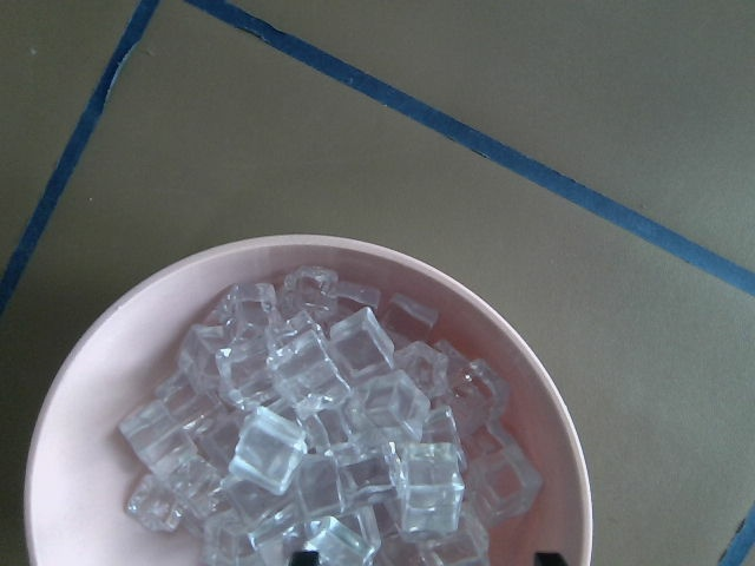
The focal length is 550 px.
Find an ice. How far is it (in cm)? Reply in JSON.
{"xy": [271, 447], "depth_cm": 20.1}
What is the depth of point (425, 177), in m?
0.284
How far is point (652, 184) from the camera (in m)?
0.278
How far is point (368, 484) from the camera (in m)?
0.222
